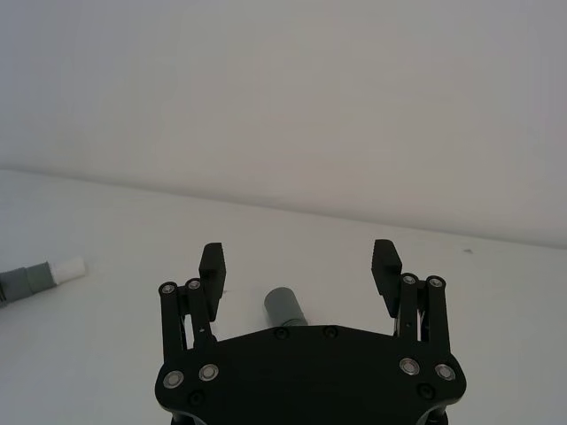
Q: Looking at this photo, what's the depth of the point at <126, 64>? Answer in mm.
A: 401 millimetres
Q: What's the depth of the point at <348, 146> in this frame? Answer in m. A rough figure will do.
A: 0.40 metres
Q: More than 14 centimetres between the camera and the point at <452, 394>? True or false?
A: false
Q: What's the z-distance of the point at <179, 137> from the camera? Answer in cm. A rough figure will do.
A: 44 centimetres
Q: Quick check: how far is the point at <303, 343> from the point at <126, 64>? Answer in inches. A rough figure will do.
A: 16 inches
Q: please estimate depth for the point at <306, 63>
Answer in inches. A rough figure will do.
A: 14 inches
